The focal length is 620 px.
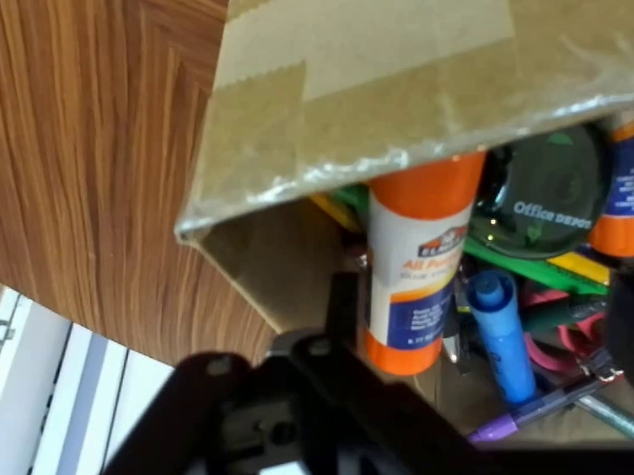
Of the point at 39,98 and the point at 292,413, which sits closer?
the point at 292,413

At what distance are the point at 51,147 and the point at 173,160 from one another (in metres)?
0.05

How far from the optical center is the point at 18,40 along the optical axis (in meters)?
0.22

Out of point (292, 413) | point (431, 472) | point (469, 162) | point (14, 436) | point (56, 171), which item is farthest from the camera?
point (14, 436)

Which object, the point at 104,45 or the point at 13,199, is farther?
the point at 13,199

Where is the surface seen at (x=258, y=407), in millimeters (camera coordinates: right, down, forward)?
(-10, 31, 114)

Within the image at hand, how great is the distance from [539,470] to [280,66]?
0.10 meters

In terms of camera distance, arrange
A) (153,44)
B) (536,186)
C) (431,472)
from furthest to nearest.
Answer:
1. (153,44)
2. (536,186)
3. (431,472)

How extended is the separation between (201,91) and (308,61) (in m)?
0.10

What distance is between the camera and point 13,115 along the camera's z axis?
0.821 feet

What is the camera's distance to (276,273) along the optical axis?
0.542 feet

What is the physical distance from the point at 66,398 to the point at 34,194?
6.008 ft

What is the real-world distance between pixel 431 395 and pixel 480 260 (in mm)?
108

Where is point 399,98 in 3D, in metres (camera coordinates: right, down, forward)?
(0.017, -0.029, 0.126)

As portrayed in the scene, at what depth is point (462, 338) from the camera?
0.24m

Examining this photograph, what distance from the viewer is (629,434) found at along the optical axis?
282mm

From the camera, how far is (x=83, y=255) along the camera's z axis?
328mm

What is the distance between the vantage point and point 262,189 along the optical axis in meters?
0.13

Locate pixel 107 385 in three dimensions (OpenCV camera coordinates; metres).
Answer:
(-0.641, 0.457, 1.975)

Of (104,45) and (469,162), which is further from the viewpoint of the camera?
(104,45)

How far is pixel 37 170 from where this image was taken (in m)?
0.28

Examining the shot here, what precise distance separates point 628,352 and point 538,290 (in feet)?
0.31

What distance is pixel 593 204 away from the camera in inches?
7.27
